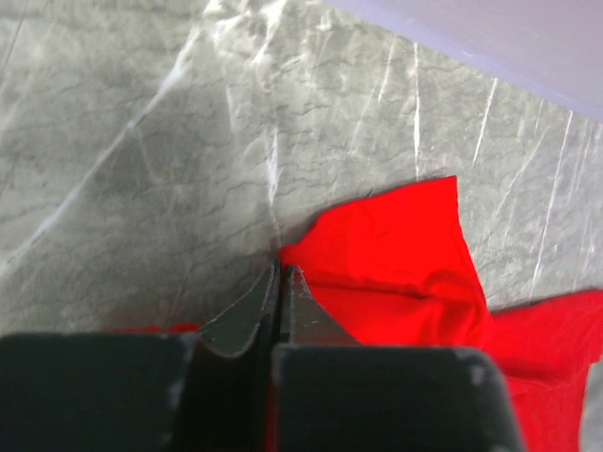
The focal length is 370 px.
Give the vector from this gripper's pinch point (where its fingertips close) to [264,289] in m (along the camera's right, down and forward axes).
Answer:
(-0.005, 0.001, -0.036)

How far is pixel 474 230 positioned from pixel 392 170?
0.332 ft

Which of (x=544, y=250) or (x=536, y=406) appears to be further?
(x=536, y=406)

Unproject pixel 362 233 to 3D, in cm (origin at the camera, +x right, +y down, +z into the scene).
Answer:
(3.1, 0.2, 18.6)

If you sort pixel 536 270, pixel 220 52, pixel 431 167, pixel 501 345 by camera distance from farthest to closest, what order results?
pixel 536 270 > pixel 501 345 > pixel 431 167 > pixel 220 52

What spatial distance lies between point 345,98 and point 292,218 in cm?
6.4

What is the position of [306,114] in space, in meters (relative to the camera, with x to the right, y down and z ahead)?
(0.003, -0.051, 0.164)

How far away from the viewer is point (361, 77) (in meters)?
0.181

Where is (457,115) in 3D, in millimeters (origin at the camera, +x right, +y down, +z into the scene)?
(100, -72, 233)

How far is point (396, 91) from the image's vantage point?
197mm

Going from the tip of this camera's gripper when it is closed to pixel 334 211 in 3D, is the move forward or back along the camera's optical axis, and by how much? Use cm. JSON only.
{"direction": "forward", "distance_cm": 2.5}

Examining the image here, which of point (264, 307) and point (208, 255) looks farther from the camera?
point (208, 255)

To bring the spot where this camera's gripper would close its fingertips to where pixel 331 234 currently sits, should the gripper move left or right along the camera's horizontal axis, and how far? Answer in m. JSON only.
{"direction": "right", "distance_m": 0.021}

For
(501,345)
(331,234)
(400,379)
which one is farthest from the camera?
(501,345)

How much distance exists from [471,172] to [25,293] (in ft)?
0.825

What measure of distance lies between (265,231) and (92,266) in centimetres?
6.6

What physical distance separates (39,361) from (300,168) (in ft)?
0.458

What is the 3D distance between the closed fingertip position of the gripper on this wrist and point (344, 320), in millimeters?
49

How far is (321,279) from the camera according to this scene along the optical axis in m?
0.174

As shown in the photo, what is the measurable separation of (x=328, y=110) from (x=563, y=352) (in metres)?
0.388

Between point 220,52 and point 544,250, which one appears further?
point 544,250

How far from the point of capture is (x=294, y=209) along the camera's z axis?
0.543 ft

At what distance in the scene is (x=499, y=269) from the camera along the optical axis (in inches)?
11.58

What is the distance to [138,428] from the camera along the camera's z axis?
0.029m

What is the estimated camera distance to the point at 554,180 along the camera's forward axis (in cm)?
34.1

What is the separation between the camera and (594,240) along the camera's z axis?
1.422ft

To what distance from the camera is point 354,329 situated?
7.14 inches
